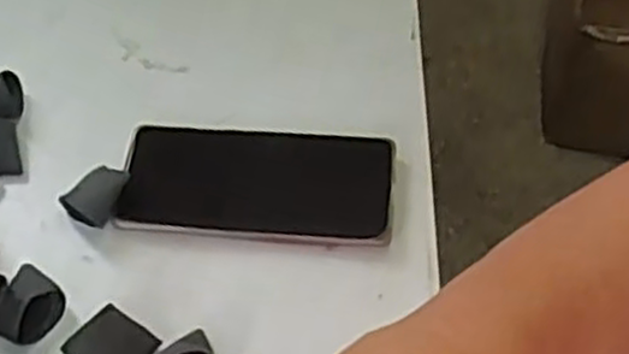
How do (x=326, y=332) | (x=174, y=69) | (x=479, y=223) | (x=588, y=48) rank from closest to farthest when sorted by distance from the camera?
(x=326, y=332), (x=174, y=69), (x=588, y=48), (x=479, y=223)

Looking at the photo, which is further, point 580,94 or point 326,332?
point 580,94

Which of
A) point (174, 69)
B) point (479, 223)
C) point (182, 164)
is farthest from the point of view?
point (479, 223)

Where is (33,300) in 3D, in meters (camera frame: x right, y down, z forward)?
(-0.149, 0.065, 0.476)

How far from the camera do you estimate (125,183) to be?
52.4 centimetres

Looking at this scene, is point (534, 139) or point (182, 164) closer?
point (182, 164)

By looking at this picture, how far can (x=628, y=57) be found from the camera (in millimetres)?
1307

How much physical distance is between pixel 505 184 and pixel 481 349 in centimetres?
129.5

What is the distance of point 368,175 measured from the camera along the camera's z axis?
1.758 ft

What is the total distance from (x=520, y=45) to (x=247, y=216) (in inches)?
52.66

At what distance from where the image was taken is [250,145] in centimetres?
55.6

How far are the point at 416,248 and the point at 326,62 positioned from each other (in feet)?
0.475

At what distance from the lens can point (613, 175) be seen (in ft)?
1.144

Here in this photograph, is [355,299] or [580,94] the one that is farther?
[580,94]

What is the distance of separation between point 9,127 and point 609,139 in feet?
3.538

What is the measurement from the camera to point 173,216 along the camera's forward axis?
1.689 feet

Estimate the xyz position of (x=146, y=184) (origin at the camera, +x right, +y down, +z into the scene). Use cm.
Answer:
(-9.8, 0.5, 52.2)

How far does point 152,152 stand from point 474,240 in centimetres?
97.6

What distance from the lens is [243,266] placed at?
514mm

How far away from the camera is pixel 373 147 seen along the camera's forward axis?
21.62 inches

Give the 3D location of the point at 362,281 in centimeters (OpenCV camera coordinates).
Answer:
(2.7, 5.9, 50.5)

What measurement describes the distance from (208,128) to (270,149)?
0.044 metres

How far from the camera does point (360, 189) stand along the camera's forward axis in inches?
20.81
